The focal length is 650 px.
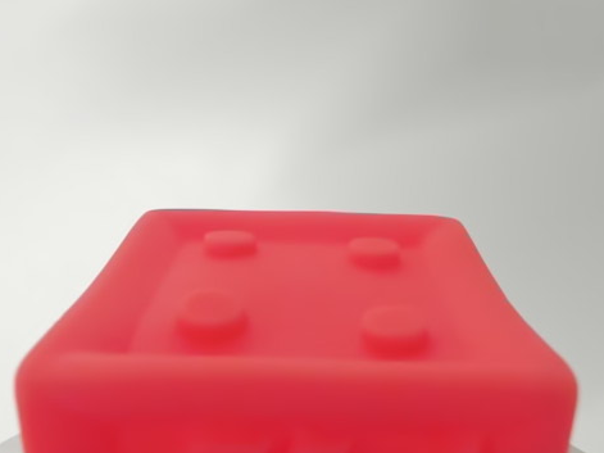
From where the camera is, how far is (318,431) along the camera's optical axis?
0.218 ft

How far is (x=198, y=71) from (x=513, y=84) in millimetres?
111

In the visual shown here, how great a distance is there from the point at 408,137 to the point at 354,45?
0.038m

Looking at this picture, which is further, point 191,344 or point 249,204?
point 249,204

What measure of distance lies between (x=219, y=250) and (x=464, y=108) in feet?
0.539

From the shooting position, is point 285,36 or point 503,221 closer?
point 285,36

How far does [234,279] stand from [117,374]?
23 millimetres

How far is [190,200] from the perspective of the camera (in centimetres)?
24.2

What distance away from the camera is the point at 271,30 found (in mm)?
223

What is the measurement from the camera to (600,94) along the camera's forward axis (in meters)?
0.230

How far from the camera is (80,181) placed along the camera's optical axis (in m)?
0.240

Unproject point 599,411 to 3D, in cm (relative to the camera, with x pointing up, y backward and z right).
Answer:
(-7.6, -27.0, 12.3)

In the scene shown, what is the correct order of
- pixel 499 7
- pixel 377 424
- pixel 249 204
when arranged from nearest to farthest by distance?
pixel 377 424
pixel 499 7
pixel 249 204

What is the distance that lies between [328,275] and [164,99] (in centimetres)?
16.2

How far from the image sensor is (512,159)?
237 mm

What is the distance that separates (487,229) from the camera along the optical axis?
24.5 cm

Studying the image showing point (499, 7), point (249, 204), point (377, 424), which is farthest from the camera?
point (249, 204)

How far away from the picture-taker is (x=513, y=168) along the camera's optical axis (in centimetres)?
23.8

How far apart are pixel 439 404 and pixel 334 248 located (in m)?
0.034

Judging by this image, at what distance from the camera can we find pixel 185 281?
8.2 centimetres

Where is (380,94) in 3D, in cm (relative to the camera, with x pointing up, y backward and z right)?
(4.7, -23.0, 2.8)

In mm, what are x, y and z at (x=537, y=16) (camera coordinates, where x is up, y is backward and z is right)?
(72, -222, 81)

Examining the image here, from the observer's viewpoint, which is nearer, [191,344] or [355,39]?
[191,344]
